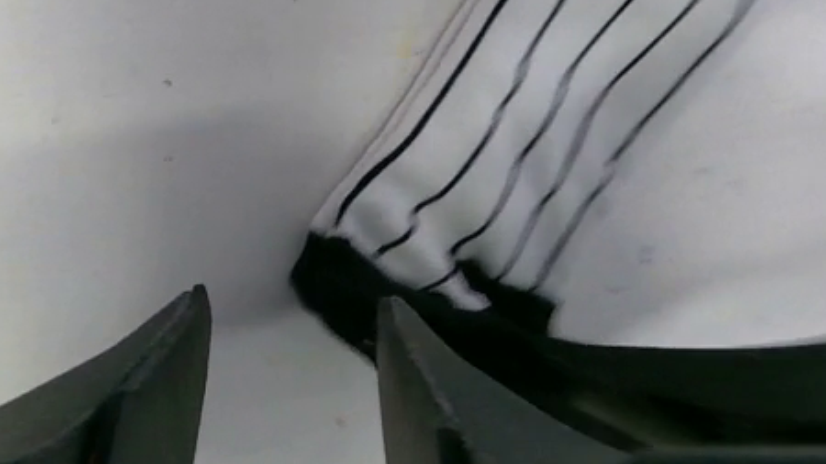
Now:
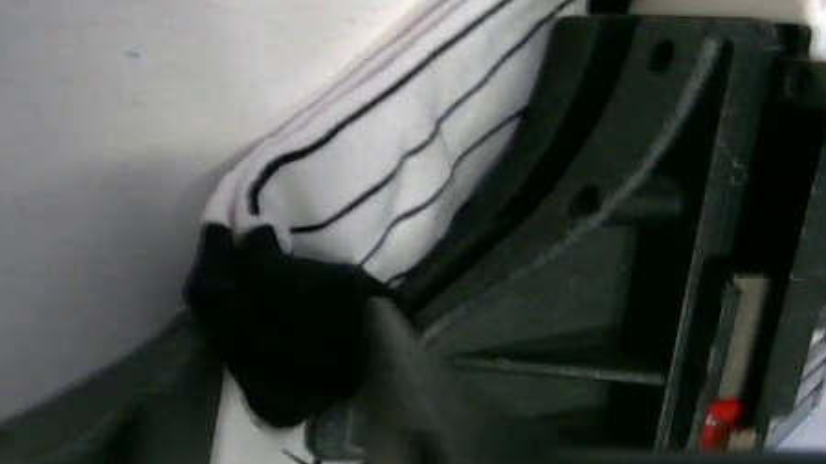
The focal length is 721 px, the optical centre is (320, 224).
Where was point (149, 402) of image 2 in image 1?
on the gripper
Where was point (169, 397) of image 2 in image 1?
on the gripper
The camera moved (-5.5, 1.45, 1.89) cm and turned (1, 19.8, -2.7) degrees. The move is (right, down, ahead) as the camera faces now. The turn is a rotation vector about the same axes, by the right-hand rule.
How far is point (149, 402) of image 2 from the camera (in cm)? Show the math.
In image 1: it moves with the camera, so can't triangulate
Depth by eye ≈ 8.8 cm
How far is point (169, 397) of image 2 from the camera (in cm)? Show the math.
In image 1: it moves with the camera, so can't triangulate
Depth by eye ≈ 9.7 cm
